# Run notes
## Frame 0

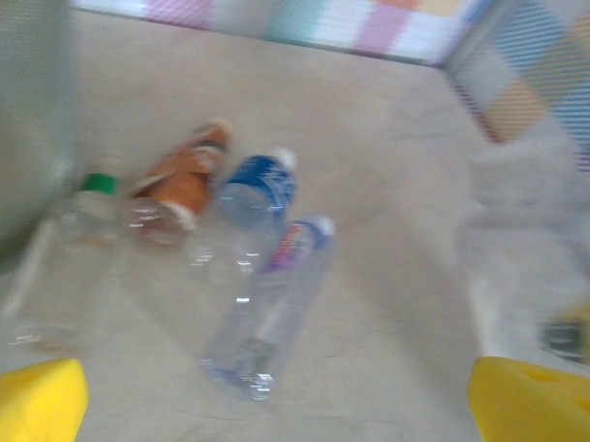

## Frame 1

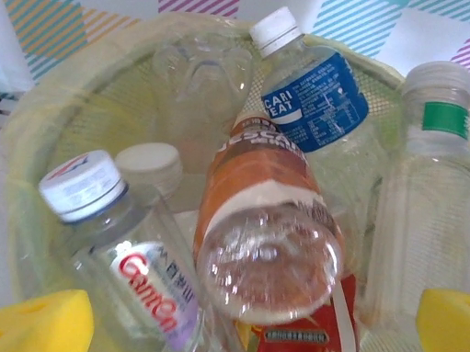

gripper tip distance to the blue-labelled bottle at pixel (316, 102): 6.2 inches
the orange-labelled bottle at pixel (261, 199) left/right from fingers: 0.1 inches to the right
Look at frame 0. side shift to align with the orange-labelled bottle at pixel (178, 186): 3.0 inches to the left
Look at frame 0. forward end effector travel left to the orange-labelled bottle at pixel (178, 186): 8.9 inches
